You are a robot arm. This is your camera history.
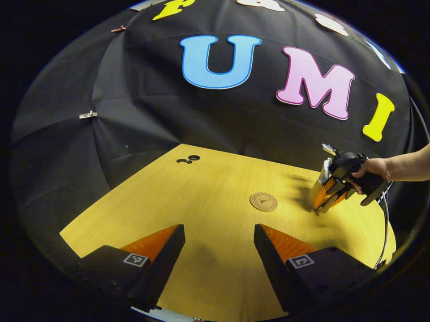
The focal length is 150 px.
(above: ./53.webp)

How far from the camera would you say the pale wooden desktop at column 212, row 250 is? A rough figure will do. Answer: 238 millimetres
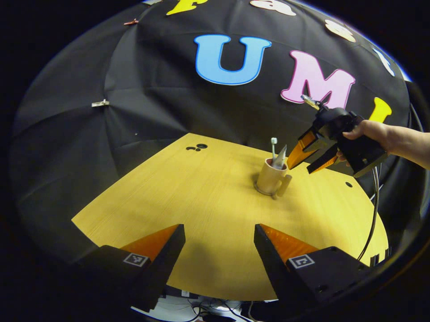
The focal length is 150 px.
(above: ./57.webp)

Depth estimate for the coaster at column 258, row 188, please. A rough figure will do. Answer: 443 millimetres
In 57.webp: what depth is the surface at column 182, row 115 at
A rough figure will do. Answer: 685 millimetres
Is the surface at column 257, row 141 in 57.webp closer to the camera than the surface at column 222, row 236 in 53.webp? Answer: no
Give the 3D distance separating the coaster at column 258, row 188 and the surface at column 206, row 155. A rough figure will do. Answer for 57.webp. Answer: 270 millimetres
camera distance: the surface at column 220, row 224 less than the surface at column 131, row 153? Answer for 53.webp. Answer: yes
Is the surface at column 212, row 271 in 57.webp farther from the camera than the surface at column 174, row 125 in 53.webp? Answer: no
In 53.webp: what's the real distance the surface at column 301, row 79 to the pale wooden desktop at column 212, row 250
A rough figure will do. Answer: 687 millimetres
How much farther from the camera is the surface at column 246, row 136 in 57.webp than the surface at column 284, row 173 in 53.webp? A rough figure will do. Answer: 131 millimetres
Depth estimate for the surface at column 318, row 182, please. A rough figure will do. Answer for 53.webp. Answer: 338 millimetres
